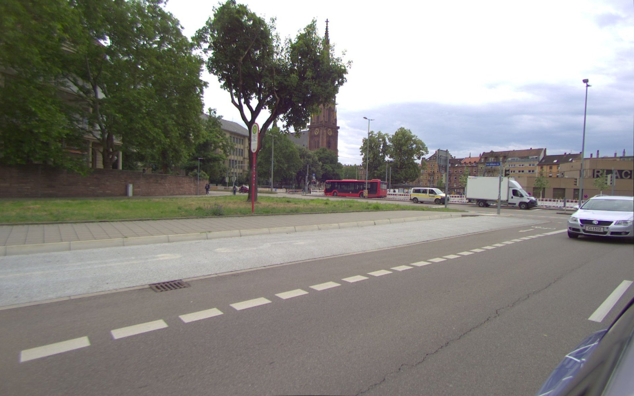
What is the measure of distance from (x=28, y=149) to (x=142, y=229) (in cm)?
1989

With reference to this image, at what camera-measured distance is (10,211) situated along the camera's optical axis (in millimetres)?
10638

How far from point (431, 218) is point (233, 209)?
930 centimetres

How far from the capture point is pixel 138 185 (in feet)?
104

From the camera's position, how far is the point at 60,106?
2503 cm

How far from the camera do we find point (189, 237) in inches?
339

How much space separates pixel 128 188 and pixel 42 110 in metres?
11.3

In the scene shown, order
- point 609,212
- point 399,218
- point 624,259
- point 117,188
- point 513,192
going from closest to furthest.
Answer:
point 624,259 → point 609,212 → point 399,218 → point 117,188 → point 513,192

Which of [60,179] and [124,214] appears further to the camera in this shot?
[60,179]

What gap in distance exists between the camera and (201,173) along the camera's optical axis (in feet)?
152

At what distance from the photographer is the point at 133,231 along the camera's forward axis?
27.9 feet

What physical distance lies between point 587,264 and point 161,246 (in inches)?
374

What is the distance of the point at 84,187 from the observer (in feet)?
86.7

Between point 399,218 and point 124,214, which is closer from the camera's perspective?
point 124,214

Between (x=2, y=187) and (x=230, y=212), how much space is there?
18.8m

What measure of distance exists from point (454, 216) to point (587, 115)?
26.2 metres

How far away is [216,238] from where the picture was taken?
903cm

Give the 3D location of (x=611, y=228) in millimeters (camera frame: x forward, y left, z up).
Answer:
(9966, -9072, -999)

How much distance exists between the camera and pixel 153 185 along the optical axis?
111ft

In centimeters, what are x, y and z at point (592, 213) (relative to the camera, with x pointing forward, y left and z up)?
(1068, -912, -61)

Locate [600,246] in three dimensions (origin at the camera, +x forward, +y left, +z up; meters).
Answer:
(9.28, -8.16, -1.41)

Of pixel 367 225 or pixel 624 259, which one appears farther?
pixel 367 225

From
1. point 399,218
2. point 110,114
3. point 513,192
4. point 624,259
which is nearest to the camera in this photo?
point 624,259
